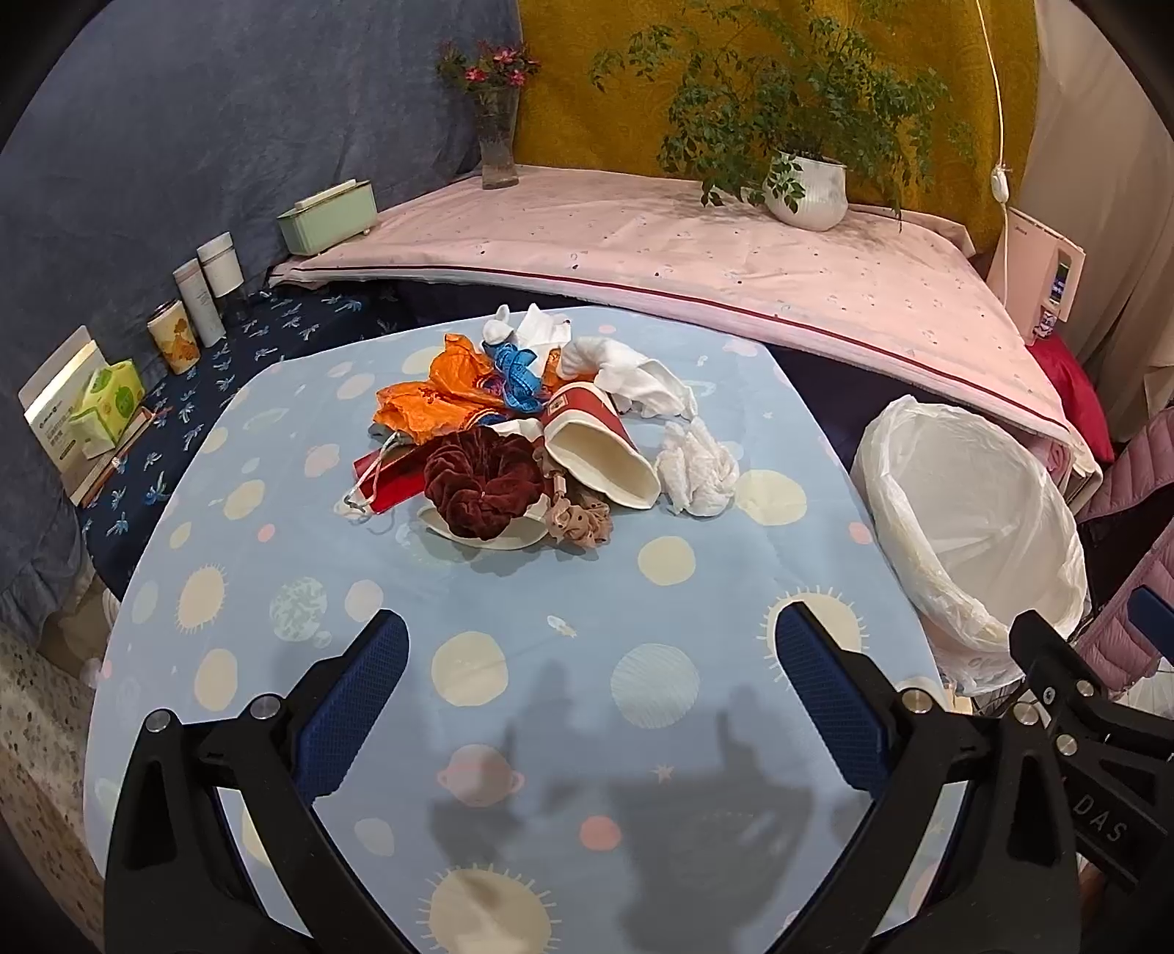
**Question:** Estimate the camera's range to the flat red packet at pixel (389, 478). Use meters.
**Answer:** Around 0.308m.

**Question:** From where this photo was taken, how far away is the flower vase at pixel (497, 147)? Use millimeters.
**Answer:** Around 909mm.

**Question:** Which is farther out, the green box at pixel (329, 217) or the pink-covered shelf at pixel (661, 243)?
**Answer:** The green box.

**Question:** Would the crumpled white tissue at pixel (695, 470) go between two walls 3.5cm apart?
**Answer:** Nope.

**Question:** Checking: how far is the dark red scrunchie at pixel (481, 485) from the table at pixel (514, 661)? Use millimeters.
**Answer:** Around 100mm.

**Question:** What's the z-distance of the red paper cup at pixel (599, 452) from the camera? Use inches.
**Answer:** Around 10.6in.

